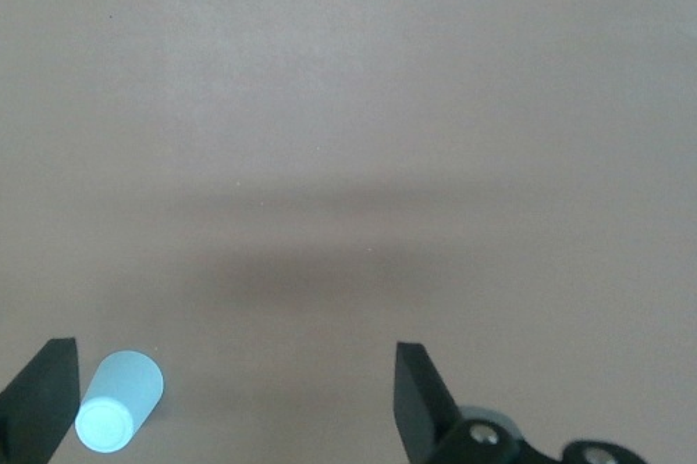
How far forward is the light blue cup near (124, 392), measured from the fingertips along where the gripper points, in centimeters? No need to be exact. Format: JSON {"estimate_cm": 33}
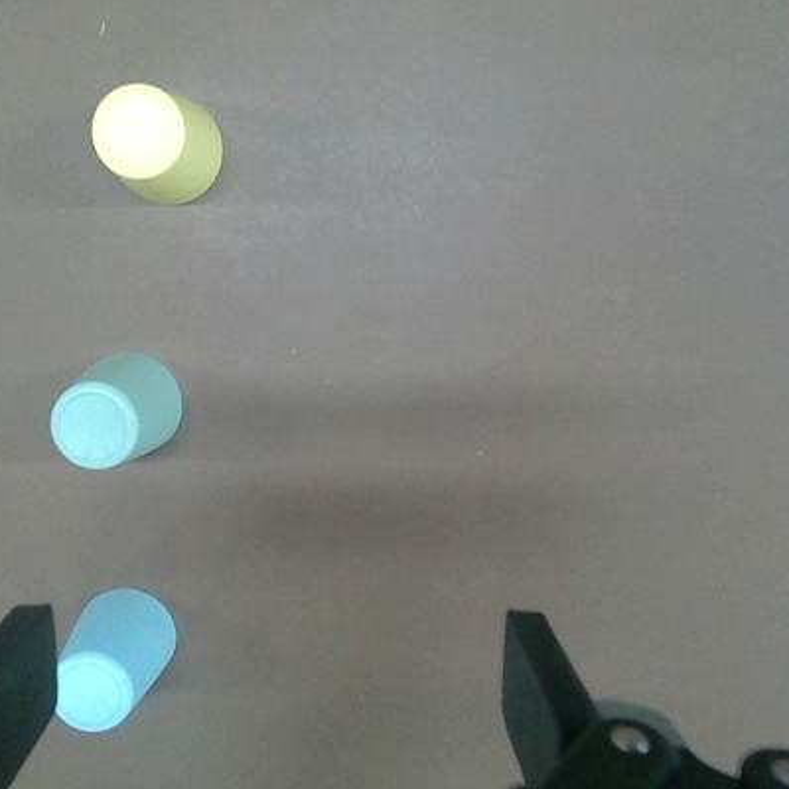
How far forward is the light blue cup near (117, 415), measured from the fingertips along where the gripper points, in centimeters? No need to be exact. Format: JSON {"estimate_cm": 31}
